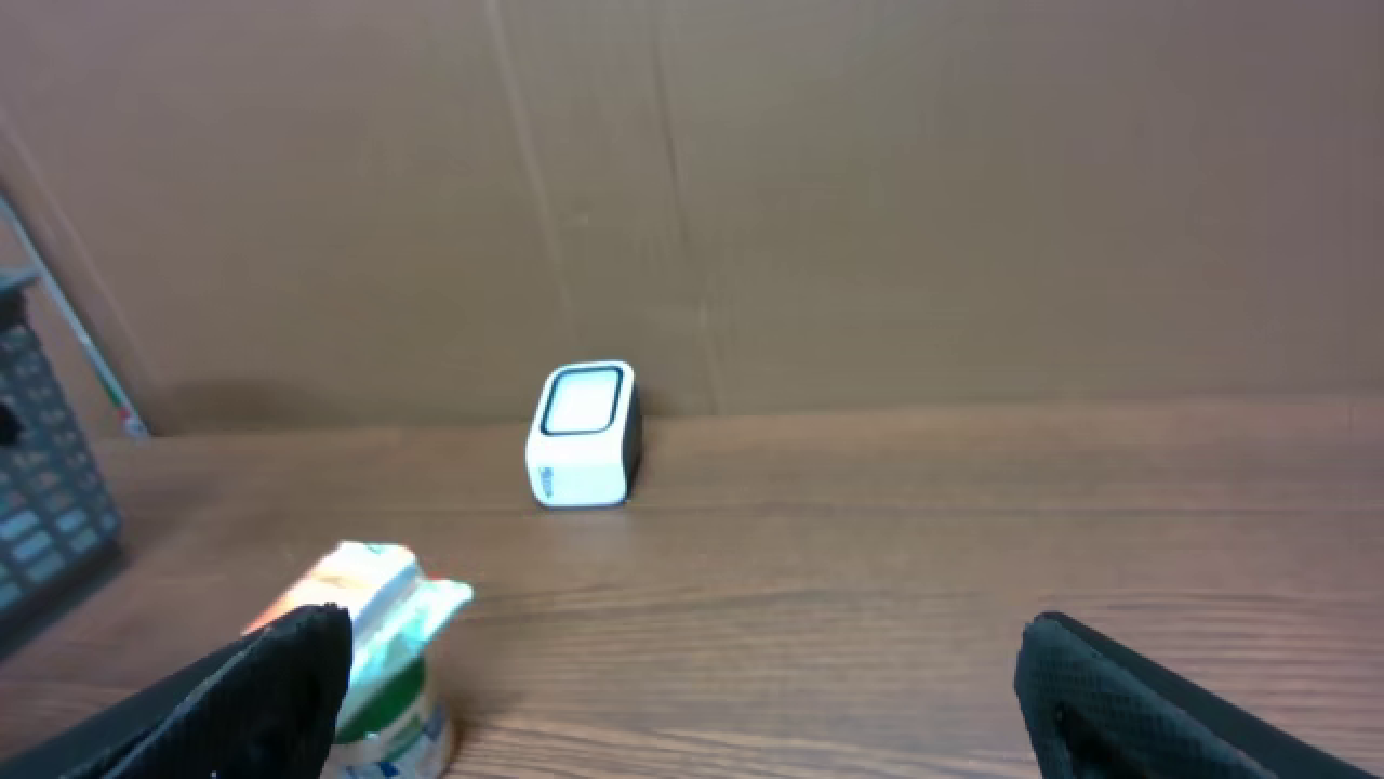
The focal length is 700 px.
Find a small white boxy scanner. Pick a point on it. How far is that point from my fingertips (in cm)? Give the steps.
Where the fingertips would meet: pixel (683, 643), depth ≈ 9.5 cm
Small white boxy scanner: pixel (589, 423), depth ≈ 63.0 cm
Ahead = object depth − fingertip depth = 63.0 − 9.5 = 53.5 cm
Right of the fingertips ≈ -8.6 cm
Down from the fingertips ≈ -0.1 cm
Straight-line distance = √(ahead² + right² + down²) = √(53.5² + (-8.6)² + (-0.1)²) = 54.2 cm
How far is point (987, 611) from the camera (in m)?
0.451
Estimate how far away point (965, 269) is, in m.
0.621
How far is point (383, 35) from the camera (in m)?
0.643
